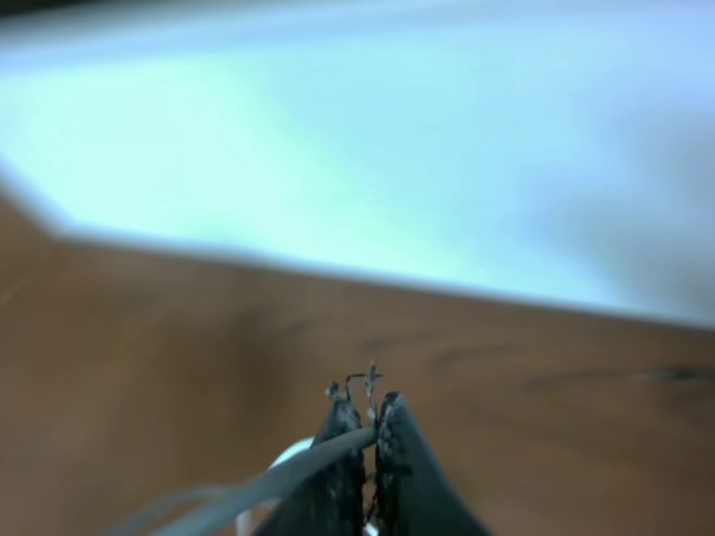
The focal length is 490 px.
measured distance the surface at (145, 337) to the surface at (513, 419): 540 millimetres
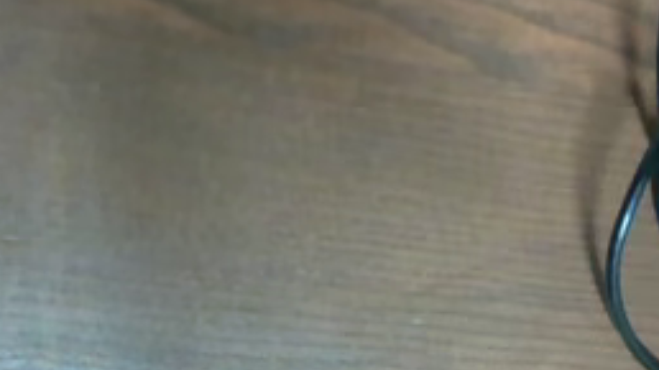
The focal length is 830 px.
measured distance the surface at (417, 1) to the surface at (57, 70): 112 millimetres
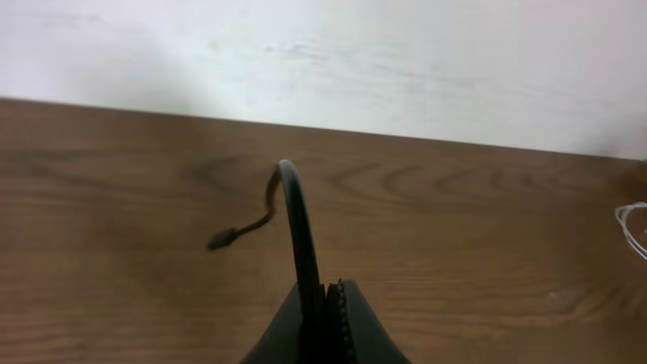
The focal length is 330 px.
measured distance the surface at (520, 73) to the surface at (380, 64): 239 millimetres
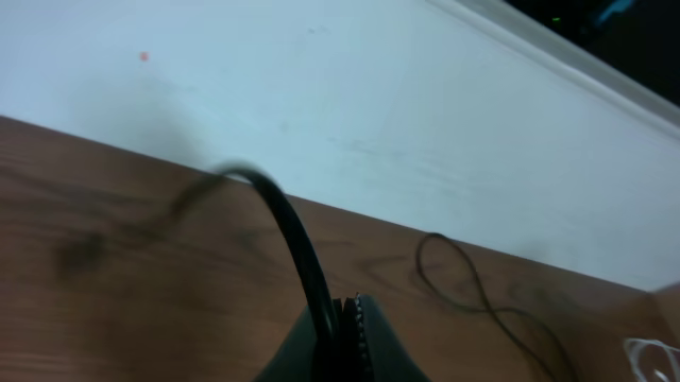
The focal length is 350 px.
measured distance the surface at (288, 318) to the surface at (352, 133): 265 millimetres
